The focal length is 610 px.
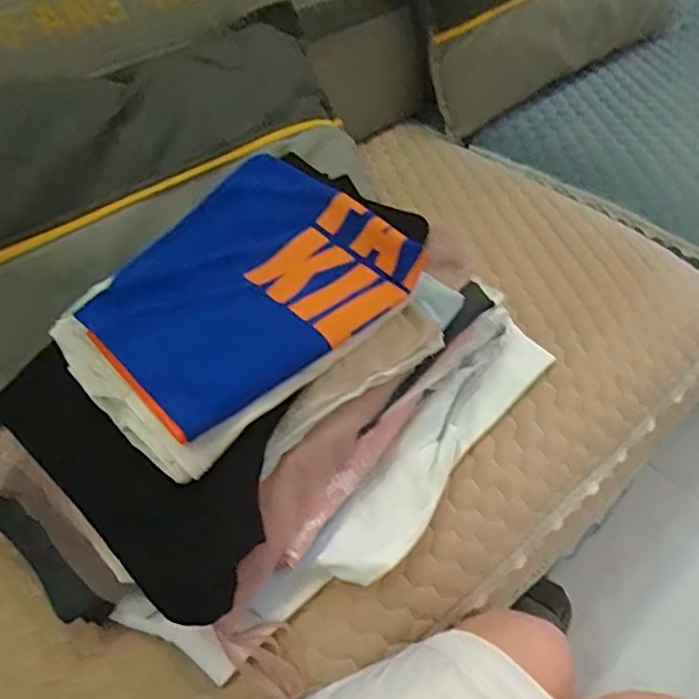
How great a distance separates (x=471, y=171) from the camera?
100.1 cm

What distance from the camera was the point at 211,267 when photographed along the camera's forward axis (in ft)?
1.848

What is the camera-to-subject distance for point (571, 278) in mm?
782

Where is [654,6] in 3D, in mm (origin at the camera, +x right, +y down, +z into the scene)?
(589, -661, 1226)

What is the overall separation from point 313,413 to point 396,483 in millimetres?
128

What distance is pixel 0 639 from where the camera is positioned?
0.522 meters

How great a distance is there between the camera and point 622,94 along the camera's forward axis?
43.06 inches

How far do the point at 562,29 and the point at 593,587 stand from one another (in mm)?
925

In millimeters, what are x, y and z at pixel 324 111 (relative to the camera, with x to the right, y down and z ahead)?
(-34, -328, 863)

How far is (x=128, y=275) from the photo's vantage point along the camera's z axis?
59.5cm

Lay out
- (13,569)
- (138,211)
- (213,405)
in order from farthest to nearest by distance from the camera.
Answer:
1. (138,211)
2. (13,569)
3. (213,405)

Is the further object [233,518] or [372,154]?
[372,154]

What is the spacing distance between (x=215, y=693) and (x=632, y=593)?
0.777m

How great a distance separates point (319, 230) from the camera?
0.568 metres

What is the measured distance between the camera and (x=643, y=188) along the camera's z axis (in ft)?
3.124

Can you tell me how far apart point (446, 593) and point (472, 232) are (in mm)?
489

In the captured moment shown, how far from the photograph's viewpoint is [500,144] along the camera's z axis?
1.121 metres

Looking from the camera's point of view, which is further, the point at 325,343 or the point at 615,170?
the point at 615,170

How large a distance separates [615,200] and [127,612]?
884 mm

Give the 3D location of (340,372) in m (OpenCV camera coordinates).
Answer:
(-0.007, 0.020, 0.514)

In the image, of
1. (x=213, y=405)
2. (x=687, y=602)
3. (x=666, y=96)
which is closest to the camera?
(x=213, y=405)

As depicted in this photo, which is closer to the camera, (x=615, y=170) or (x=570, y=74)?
(x=615, y=170)

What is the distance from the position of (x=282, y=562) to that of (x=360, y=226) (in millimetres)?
300
